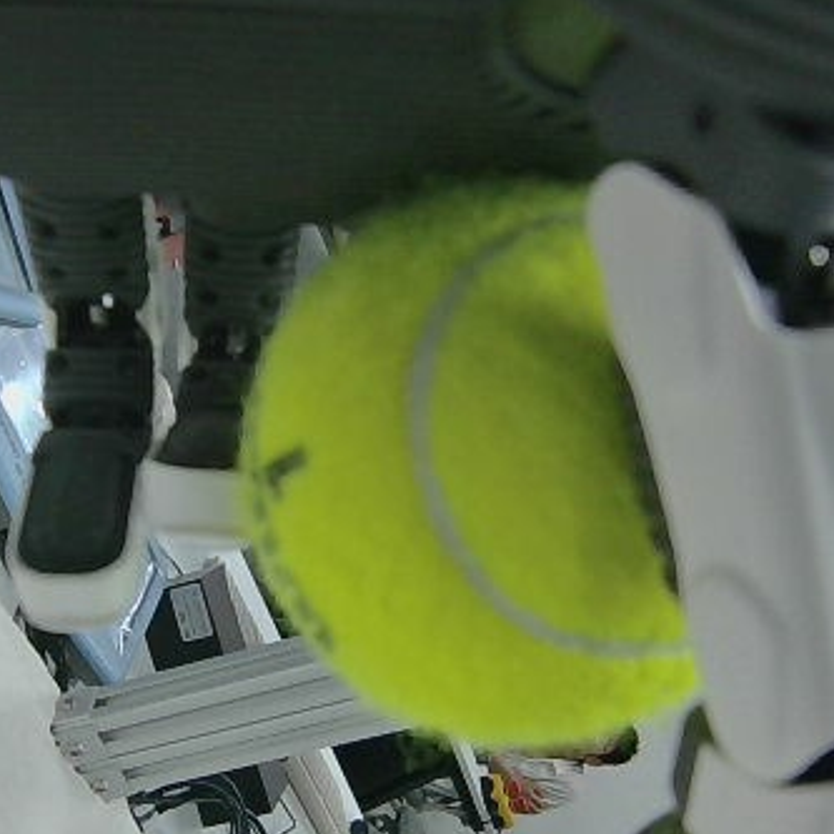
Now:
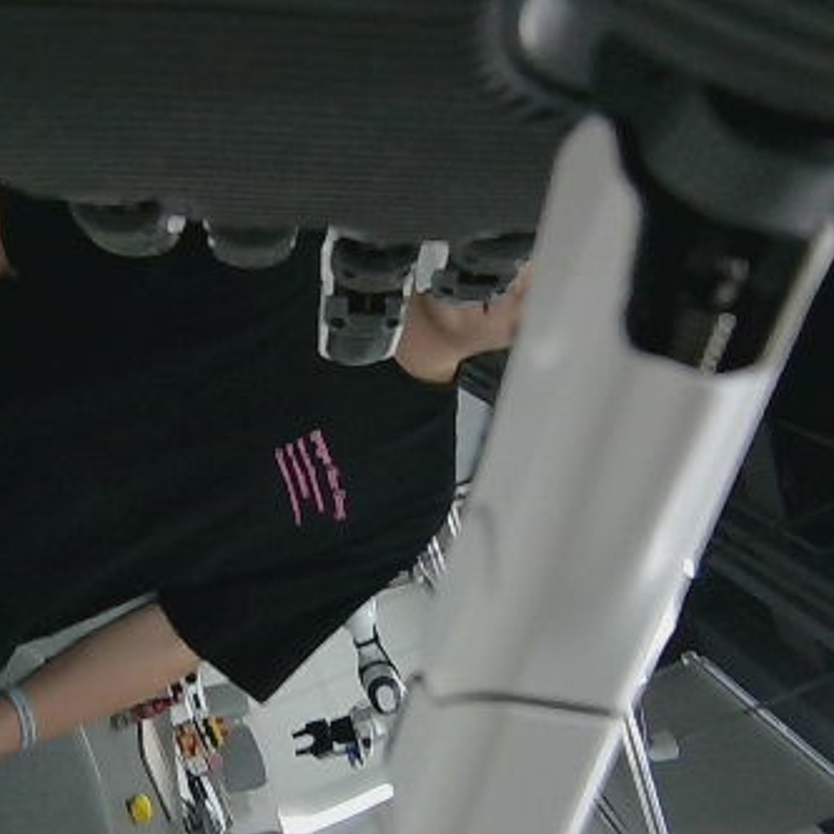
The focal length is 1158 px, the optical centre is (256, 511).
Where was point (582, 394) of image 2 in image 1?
moved
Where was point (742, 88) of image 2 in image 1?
on the gripper
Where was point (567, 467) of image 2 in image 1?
moved
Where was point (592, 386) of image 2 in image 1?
moved
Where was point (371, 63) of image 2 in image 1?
on the gripper
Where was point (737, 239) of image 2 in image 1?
on the gripper
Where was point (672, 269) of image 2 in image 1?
on the gripper
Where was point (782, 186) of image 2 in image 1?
on the gripper
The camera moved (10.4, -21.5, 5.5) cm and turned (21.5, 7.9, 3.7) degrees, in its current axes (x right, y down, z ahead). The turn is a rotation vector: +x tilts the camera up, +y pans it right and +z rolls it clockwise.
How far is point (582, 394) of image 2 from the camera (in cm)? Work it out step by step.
Same point in image 1: it moved, so can't triangulate
Estimated depth ≈ 8.8 cm
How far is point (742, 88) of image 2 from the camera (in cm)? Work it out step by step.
Same point in image 1: it moves with the camera, so can't triangulate
Estimated depth ≈ 6.8 cm
